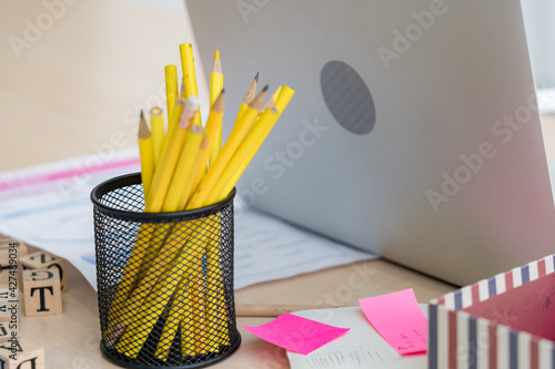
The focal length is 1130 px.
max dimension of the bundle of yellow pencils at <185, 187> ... 6.9 inches.
